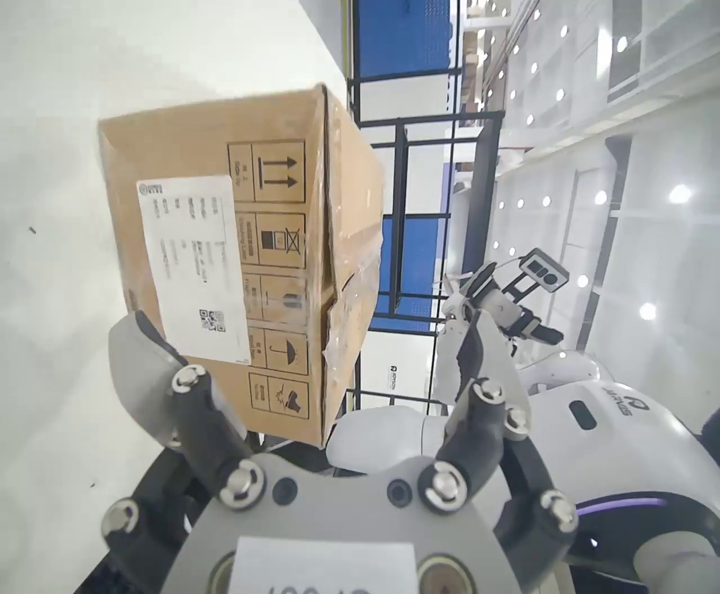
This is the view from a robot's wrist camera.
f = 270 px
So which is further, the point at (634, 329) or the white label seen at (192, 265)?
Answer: the point at (634, 329)
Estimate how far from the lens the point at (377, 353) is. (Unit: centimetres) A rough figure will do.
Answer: 371cm
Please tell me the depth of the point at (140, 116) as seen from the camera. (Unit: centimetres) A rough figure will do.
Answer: 16cm
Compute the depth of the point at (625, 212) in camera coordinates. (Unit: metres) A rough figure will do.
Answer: 3.69m
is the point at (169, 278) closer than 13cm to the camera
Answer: no
